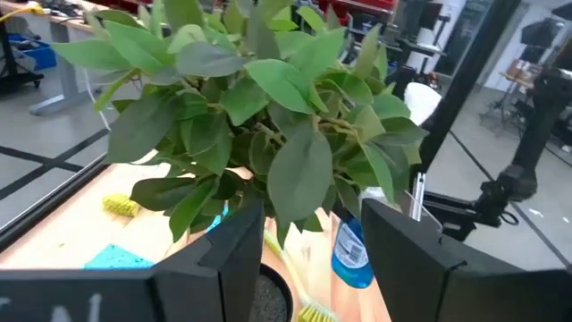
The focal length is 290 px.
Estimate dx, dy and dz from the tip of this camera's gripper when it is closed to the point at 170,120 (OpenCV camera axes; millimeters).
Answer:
(-70, -41, 36)

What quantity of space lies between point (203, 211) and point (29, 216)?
0.49 metres

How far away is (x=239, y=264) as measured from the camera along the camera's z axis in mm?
73

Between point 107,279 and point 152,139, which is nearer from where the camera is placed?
point 107,279

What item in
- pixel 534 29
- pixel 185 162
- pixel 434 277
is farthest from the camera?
pixel 534 29

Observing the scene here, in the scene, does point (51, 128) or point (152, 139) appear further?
point (51, 128)

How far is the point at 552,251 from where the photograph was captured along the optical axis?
2.23 metres

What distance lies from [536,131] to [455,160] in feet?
9.74

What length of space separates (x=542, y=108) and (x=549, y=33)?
209.74 inches

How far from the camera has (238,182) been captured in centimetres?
20.3

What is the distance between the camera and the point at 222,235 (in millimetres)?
75

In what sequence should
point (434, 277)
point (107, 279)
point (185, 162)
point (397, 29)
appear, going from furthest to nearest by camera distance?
1. point (397, 29)
2. point (185, 162)
3. point (434, 277)
4. point (107, 279)

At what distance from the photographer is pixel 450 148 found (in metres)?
3.61

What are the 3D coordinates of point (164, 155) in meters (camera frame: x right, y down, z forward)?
(-0.068, -0.005, 0.160)

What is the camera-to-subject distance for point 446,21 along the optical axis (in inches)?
143.71

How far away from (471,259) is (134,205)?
1.921 feet

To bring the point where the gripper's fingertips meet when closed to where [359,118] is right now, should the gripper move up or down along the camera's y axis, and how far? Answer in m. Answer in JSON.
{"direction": "up", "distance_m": 0.044}

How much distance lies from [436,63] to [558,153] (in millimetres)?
2336

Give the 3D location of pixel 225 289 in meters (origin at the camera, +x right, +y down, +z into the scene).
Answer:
(-0.014, 0.027, 0.063)

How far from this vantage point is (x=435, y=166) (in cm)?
303.2

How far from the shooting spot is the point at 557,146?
14.339 feet

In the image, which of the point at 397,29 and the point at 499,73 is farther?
the point at 499,73

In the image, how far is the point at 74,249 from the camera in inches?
18.34

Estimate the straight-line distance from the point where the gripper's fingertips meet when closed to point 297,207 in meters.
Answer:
0.01

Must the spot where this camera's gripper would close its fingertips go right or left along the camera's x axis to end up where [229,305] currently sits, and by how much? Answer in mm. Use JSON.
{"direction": "left", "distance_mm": 23}

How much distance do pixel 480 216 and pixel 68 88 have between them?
3.09m

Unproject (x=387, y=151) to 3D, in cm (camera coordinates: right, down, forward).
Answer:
(5.7, -0.7, 16.6)
